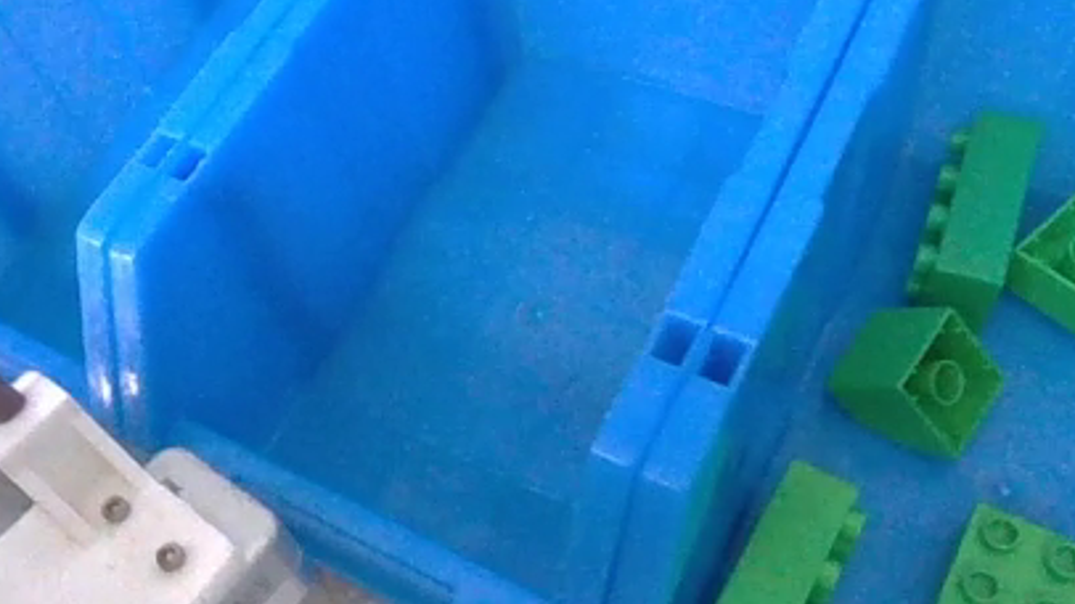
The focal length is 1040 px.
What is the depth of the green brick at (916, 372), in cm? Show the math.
True size ≈ 4.1 cm
Opposite edges: (859, 337), (983, 413)
Apparent size = sqrt((983 - 859)^2 + (413 - 337)^2) = 145 px
Distance from the camera = focal length * true size / apparent size = 1040 * 4.1 / 145 = 29.4 cm
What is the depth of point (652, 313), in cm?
35.2
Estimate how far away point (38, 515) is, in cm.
21.8
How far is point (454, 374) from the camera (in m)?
0.36
